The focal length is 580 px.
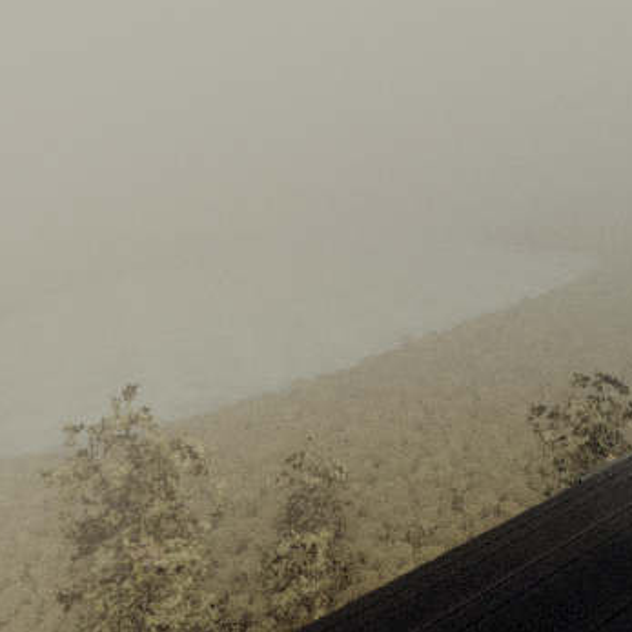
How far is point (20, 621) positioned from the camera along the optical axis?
15.3 meters

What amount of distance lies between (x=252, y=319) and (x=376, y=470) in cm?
2284

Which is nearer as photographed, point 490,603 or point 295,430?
point 490,603

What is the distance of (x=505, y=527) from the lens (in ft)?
27.0

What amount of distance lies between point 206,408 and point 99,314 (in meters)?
21.7

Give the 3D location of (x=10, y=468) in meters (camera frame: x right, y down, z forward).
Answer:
(-10.64, 5.39, 22.53)

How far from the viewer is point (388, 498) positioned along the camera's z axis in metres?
17.7

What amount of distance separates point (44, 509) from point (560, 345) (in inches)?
894

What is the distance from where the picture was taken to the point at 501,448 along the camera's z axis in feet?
63.5

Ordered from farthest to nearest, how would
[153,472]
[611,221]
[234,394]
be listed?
[611,221] > [234,394] > [153,472]

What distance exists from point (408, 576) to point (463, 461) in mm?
12706

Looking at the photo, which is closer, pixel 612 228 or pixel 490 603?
pixel 490 603

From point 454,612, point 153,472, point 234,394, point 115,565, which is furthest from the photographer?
point 234,394

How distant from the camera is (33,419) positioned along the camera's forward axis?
92.6 ft

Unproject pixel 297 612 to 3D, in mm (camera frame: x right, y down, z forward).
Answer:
(-311, 6422, 12997)

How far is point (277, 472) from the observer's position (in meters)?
20.6

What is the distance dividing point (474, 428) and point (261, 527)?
8900 mm

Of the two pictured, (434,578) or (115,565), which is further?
(115,565)
